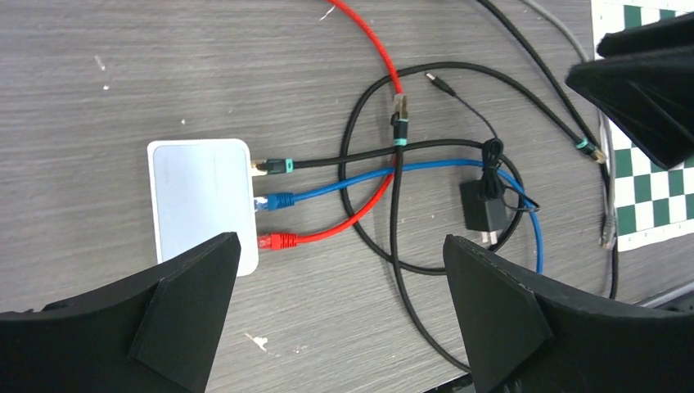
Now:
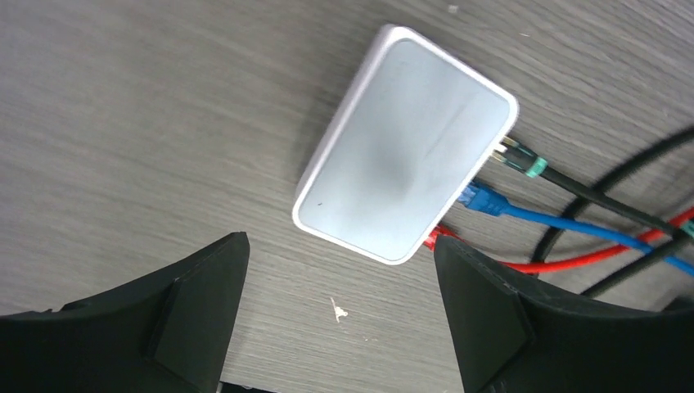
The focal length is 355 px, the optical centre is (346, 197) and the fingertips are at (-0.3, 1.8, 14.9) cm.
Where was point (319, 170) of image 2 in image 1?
[159, 240]
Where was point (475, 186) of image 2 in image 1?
[264, 195]
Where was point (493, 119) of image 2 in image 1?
[236, 156]
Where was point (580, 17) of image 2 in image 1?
[251, 89]
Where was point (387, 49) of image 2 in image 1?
[151, 156]
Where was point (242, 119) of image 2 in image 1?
[102, 247]
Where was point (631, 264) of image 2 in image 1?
[394, 185]
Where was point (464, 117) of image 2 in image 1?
[220, 164]
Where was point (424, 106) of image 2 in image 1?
[193, 172]
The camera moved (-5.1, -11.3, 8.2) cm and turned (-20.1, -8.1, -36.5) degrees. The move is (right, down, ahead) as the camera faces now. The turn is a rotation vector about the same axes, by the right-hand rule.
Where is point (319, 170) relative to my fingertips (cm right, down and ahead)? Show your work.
Same point in image 1: (159, 240)
Lens distortion: small
Corrected for the turn = (159, 240) rotated by (20.1, 8.1, 36.5) degrees = (256, 16)
Parallax in y = 16 - 170 = -154 px
Pixels from centre = 16 - 197 = -181 px
Depth = (focal length × move down - pixels from centre × move ahead) / parallax = (355 × (-11.3) - (-181) × 8.2) / (-154) = (-4011.5 - (-1484.2)) / (-154) = -2527.3 / (-154) = 16.4 cm
Right of the camera = (x - centre x) × depth / focal length = (319 - 346) × 16.4 / 355 = -1.2 cm
Down from the camera = (y - centre y) × depth / focal length = (170 - 197) × 16.4 / 355 = -1.2 cm
Offset = (right, down, depth) - fingertips = (-1.2, -1.2, 16.4) - (-0.3, 1.8, 14.9) = (-0.9, -3.0, 1.5) cm
Between the fingers? no
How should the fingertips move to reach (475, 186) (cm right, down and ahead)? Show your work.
Same point in image 1: (264, 195)
Lens distortion: small
Corrected for the turn = (264, 195) rotated by (20.1, 8.1, 36.5) degrees = (367, 37)
Parallax in y = 37 - 186 = -149 px
Pixels from centre = 37 - 197 = -160 px
Depth = (focal length × move down - pixels from centre × move ahead) / parallax = (355 × (-11.3) - (-160) × 8.2) / (-149) = (-4011.5 - (-1312)) / (-149) = -2699.5 / (-149) = 18.1 cm
Right of the camera = (x - centre x) × depth / focal length = (475 - 346) × 18.1 / 355 = 6.6 cm
Down from the camera = (y - centre y) × depth / focal length = (186 - 197) × 18.1 / 355 = -0.6 cm
Offset = (right, down, depth) - fingertips = (6.6, -0.6, 18.1) - (-0.3, 1.8, 14.9) = (6.9, -2.4, 3.2) cm
Between the fingers? no
